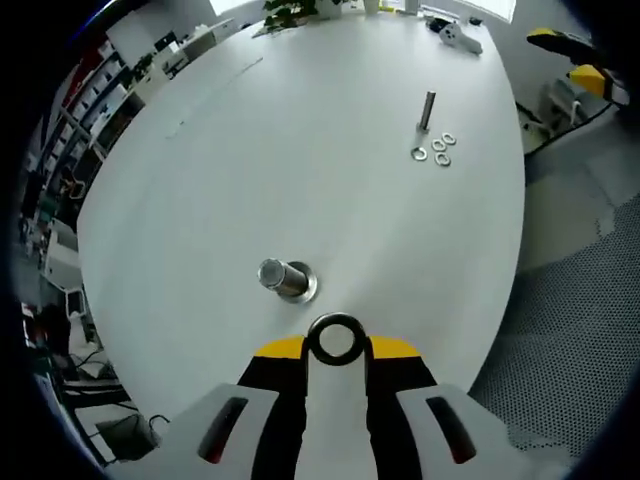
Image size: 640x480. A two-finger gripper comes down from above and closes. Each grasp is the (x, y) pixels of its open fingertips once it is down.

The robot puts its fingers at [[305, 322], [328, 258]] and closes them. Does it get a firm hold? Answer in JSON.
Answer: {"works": false, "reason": "slips"}

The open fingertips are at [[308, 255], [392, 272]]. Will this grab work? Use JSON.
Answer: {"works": false, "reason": "finger_hits_object"}

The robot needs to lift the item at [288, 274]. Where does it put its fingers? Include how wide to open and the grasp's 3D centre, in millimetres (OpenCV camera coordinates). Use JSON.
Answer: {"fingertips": [[276, 325], [305, 238]], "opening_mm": 67, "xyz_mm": [-31, 27, 147]}

